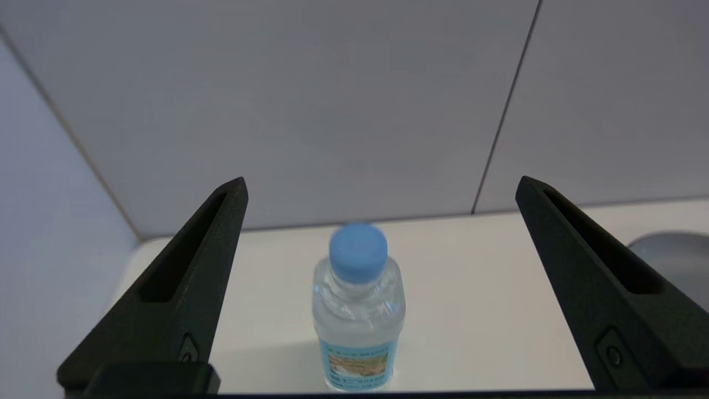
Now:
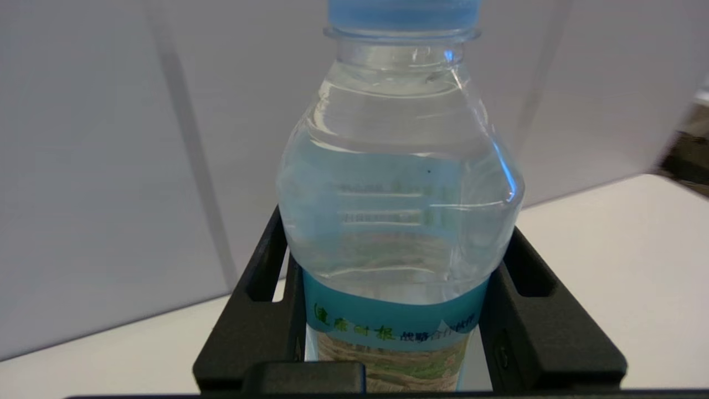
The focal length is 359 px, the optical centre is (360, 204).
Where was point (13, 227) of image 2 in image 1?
[351, 102]
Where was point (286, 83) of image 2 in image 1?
out of view
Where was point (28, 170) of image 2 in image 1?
[391, 45]
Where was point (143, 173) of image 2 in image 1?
[474, 65]
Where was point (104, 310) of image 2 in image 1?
[370, 200]
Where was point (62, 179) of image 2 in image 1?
[409, 59]
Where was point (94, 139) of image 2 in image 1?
[456, 21]
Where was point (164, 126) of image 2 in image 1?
[520, 15]
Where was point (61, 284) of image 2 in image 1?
[354, 166]
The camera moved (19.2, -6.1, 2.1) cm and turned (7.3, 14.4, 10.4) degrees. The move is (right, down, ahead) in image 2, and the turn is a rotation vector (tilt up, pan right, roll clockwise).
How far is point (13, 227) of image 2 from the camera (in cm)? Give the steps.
Same point in image 1: (351, 102)
Lens distortion: small
Corrected for the turn = (351, 102) rotated by (-7.3, -14.4, -10.4) degrees = (245, 158)
Parallax in x = 245 - 13 = 232 px
Pixels from centre = 245 - 360 = -115 px
Depth = (focal length * move right - pixels from centre * move ahead) / parallax = (359 * 19.2 - (-115) * 2.1) / 232 = (6892.8 - (-241.5)) / 232 = 7134.3 / 232 = 30.8 cm
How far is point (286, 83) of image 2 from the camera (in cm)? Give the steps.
Same point in image 1: out of view, so can't triangulate
Depth ≈ 32.0 cm
